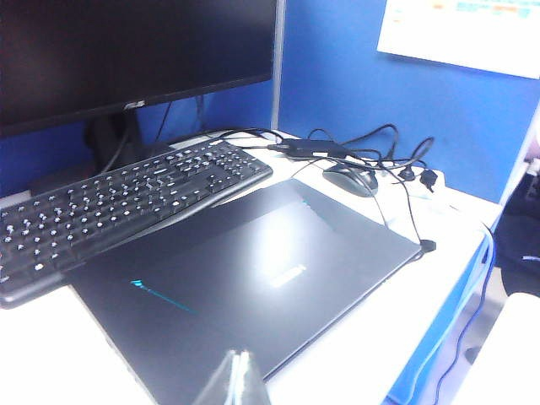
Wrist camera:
| the blue glow at column 137, row 283 axial distance ahead of gripper | 9.5 inches |
| the blue glow at column 137, row 283 left/right from fingers | Left: 5.4 inches |
